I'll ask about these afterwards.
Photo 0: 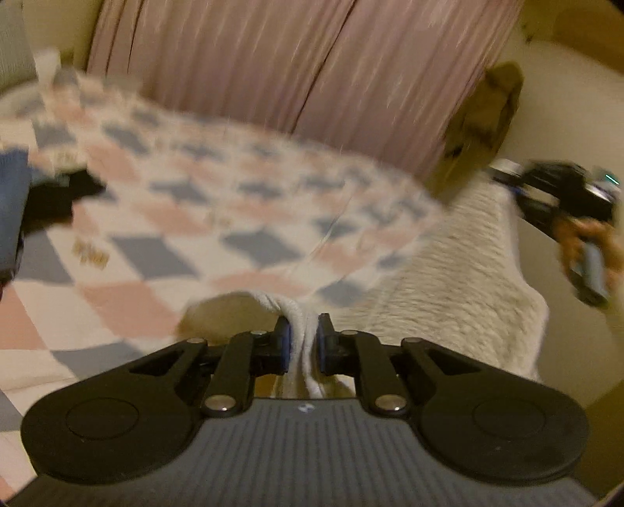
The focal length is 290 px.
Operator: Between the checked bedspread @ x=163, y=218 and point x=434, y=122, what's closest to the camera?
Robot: The checked bedspread @ x=163, y=218
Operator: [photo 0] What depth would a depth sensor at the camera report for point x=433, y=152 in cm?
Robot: ~206.4 cm
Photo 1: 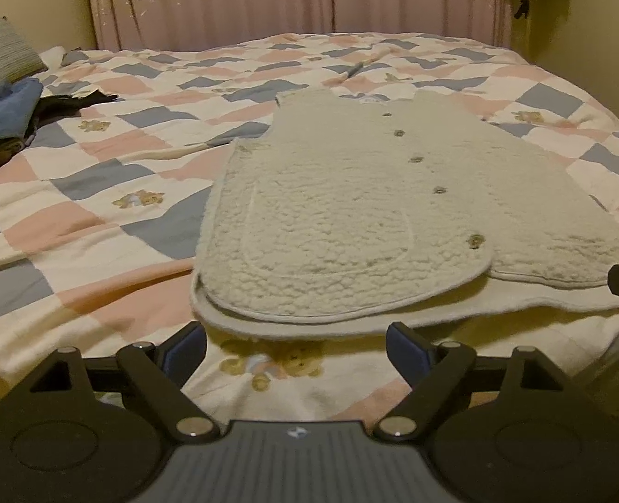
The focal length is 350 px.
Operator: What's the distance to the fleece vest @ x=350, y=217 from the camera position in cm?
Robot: ~32.5 cm
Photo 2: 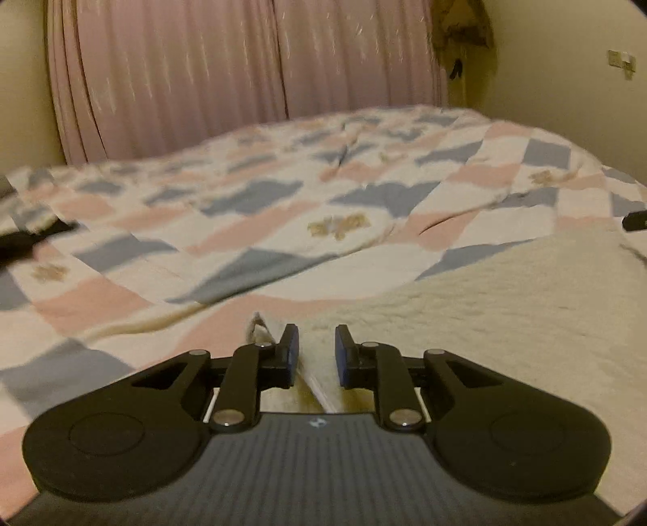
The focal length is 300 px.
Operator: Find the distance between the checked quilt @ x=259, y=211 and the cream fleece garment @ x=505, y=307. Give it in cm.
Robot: ~42.0 cm
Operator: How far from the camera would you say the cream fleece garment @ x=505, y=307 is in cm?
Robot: ~17.4 cm
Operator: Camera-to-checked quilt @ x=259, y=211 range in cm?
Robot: ~50.7 cm
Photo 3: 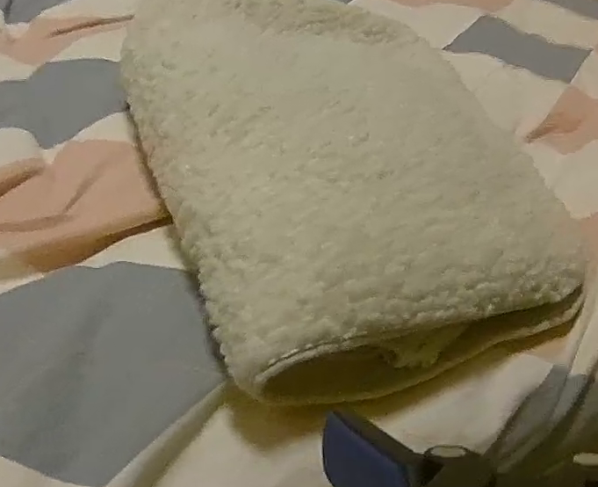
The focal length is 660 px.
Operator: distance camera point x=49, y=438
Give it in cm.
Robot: ~25.4 cm
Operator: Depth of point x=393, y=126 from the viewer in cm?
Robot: ~36.5 cm
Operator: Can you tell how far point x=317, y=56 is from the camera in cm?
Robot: ~40.1 cm
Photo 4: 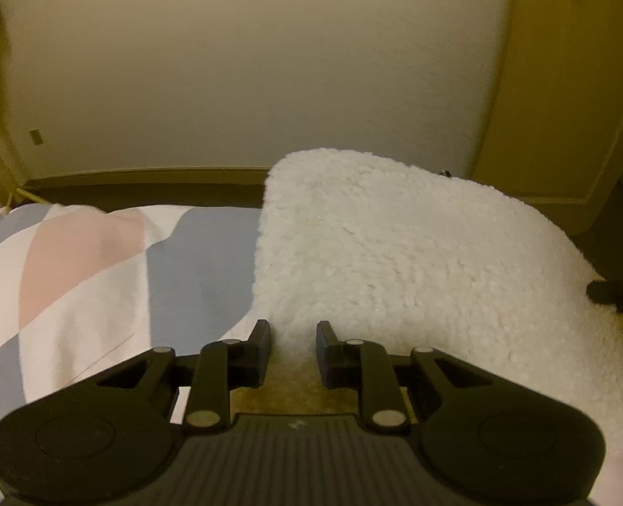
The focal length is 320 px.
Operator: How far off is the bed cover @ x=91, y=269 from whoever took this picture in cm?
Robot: ~21.6 cm
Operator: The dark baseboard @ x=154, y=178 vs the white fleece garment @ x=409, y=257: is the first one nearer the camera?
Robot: No
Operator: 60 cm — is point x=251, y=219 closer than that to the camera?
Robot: Yes
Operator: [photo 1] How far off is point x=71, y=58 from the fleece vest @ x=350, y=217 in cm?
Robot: ~150.9 cm
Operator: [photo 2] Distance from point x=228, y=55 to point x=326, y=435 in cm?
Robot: ~190.1 cm
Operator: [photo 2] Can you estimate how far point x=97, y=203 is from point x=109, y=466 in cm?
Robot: ~83.8 cm
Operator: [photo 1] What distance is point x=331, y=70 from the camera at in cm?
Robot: ~82.3 cm
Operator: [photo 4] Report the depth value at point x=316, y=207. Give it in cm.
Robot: ~19.0 cm
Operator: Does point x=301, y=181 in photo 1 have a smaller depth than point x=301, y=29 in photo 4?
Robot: Yes
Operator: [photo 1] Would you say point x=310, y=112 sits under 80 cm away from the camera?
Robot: Yes
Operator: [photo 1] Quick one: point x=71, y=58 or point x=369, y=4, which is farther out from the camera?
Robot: Point x=369, y=4
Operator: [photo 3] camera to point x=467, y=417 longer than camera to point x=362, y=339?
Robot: Yes
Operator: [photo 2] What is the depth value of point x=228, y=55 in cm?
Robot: ~141.2 cm
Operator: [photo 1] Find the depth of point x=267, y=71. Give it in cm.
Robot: ~87.6 cm
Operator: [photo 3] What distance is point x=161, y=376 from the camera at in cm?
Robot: ~28.4 cm
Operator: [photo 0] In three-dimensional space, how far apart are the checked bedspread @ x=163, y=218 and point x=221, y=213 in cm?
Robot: ~16.2 cm
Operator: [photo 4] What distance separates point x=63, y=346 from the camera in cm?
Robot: ~17.1 cm
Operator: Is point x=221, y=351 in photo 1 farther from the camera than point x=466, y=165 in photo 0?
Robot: No
